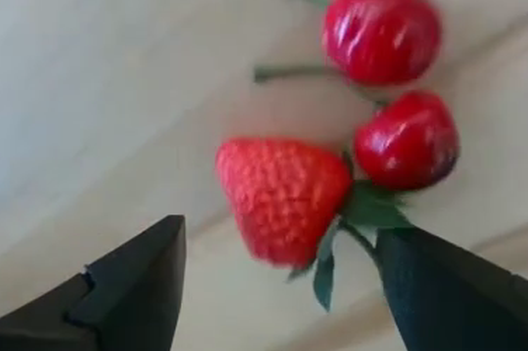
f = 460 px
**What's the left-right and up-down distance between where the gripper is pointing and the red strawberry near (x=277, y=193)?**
Left by 0.2 cm, up by 1.3 cm.

